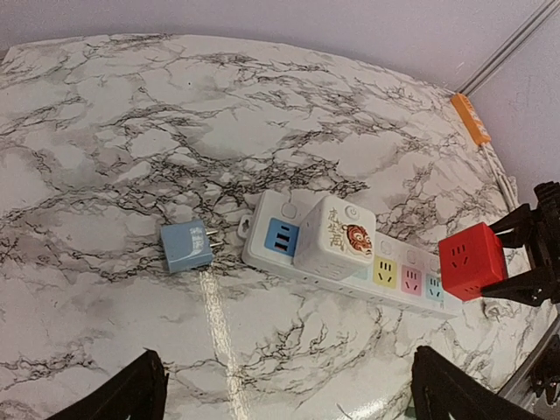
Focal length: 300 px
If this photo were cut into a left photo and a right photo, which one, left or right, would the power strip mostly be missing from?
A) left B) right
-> A
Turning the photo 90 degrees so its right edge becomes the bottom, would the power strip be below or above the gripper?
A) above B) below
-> B
